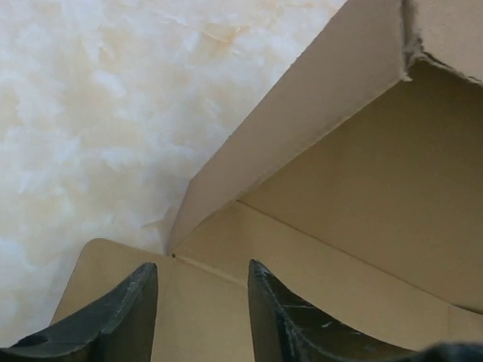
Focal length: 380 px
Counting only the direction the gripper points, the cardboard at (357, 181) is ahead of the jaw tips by 6.8 centimeters.
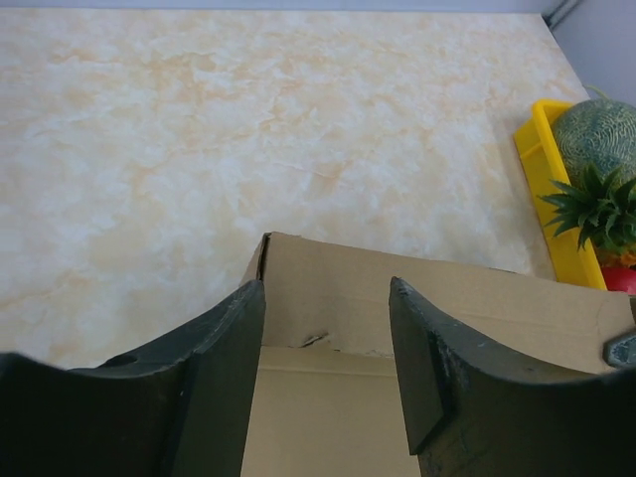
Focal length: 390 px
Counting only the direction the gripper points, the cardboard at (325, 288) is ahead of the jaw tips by 3.0 centimeters.
